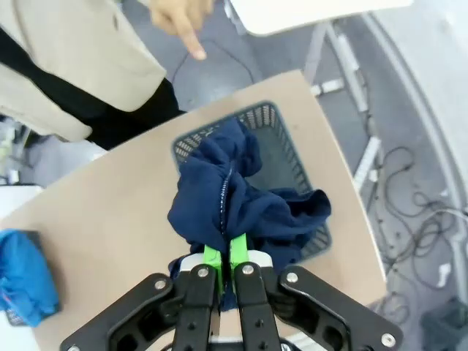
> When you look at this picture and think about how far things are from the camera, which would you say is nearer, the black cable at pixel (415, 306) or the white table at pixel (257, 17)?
white table
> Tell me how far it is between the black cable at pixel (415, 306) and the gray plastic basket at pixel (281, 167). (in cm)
148.4
